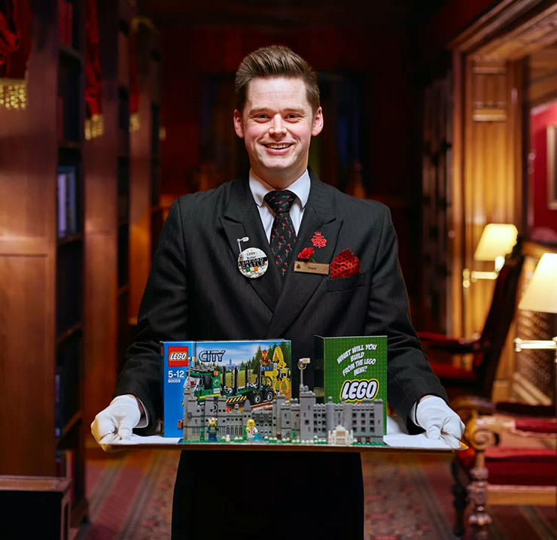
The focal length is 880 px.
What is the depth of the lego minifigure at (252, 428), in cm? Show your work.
Opposite edges: (250, 418), (253, 441)
Physical span ≈ 4.1 cm
Span in pixels = √((253 - 250)² + (441 - 418)²) = 23 px
Distance from the camera = focal length · physical span / span in pixels = 880 · 4.1 / 23 = 156.9 cm
